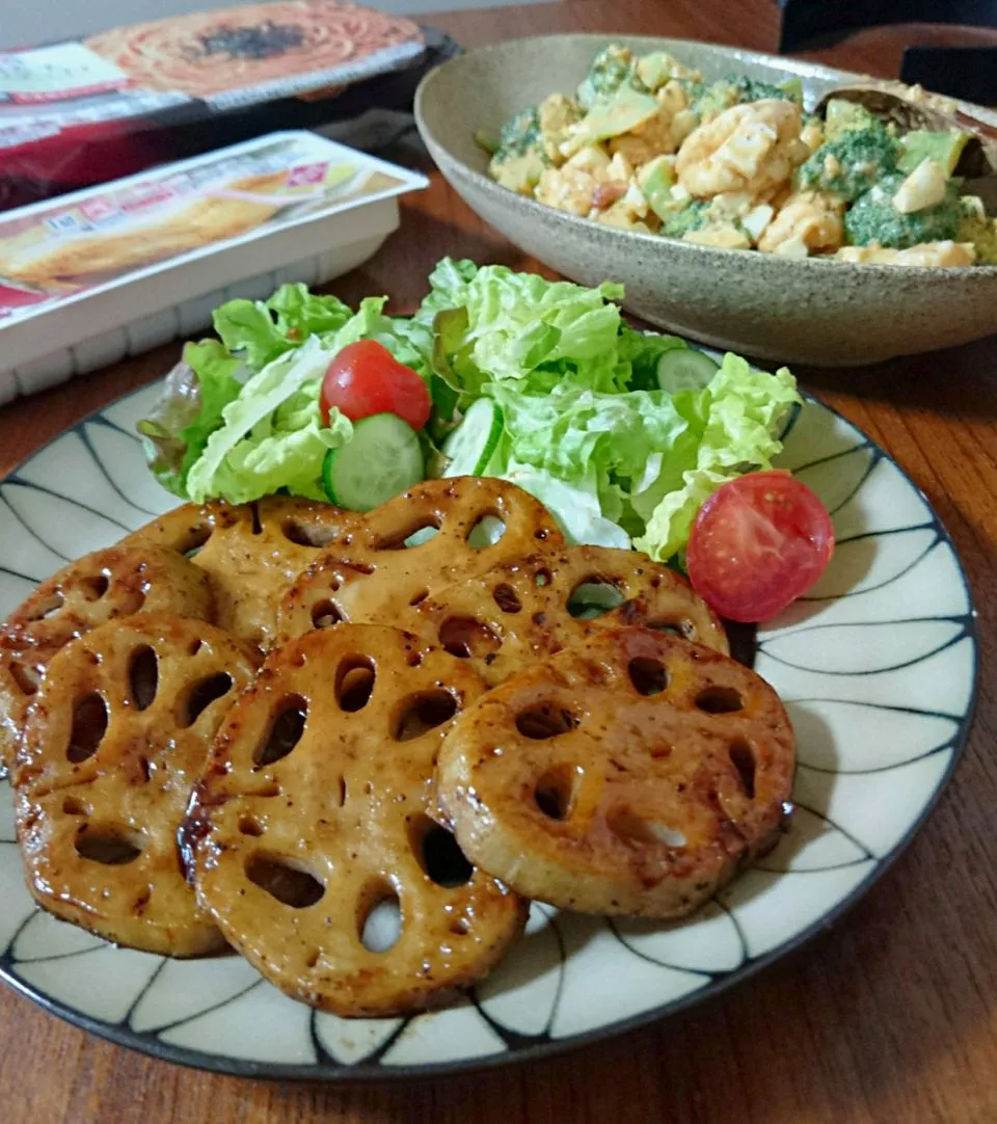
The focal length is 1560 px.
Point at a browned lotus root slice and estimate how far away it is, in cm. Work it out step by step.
Location: (344, 827)
Edge pixels: (314, 632), (374, 1013)
Span in the image = sqrt((374 - 314)^2 + (1013 - 632)^2) = 386 px
Actual span: about 7.2 cm
Distance = focal length * actual span / span in the image = 1560 * 7.2 / 386 = 29.1 cm
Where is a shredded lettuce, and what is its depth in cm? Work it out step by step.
Location: (467, 357)
Edge pixels: (171, 380), (782, 425)
Span in the image = sqrt((782 - 171)^2 + (425 - 380)^2) = 613 px
Actual span: about 15.4 cm
Distance = focal length * actual span / span in the image = 1560 * 15.4 / 613 = 39.2 cm
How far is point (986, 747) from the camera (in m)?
0.329
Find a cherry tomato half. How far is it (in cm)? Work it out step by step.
Location: (759, 545)
Edge pixels: (708, 603), (808, 488)
Span in the image = sqrt((808 - 708)^2 + (603 - 488)^2) = 152 px
Actual span: about 3.3 cm
Distance = focal length * actual span / span in the image = 1560 * 3.3 / 152 = 33.9 cm
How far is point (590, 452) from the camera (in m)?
0.373
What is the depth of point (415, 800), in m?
0.293
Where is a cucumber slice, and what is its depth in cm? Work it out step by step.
Location: (373, 463)
Edge pixels: (328, 497), (414, 432)
Span in the image = sqrt((414 - 328)^2 + (497 - 432)^2) = 108 px
Actual span: about 2.7 cm
Distance = focal length * actual span / span in the image = 1560 * 2.7 / 108 = 39.0 cm
